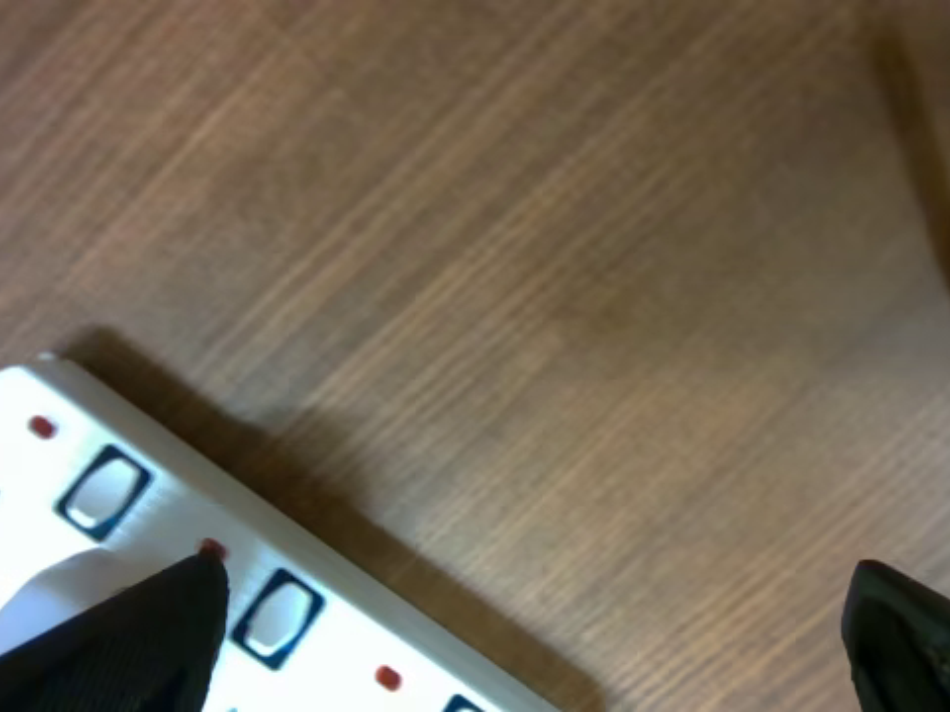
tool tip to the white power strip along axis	5.9 centimeters
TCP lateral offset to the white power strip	Left: 12.1 centimeters
